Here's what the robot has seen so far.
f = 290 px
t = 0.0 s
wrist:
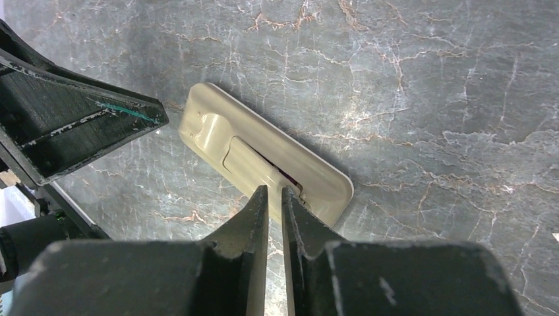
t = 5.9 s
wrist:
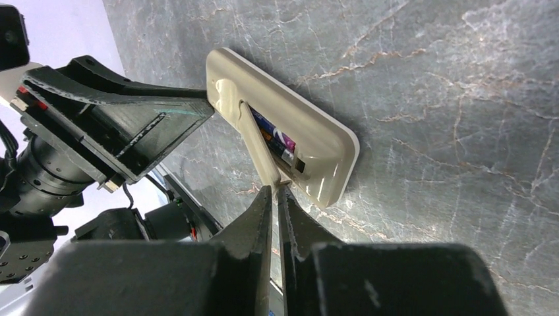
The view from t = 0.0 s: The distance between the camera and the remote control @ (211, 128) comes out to 0.188 m.
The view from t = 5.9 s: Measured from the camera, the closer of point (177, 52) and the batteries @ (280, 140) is the batteries @ (280, 140).
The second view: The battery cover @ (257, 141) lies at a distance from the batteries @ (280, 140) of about 0.013 m.
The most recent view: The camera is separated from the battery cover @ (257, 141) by 0.163 m.
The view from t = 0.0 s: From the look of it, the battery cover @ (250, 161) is 0.173 m from the camera.
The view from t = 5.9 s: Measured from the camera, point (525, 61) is 0.082 m away.
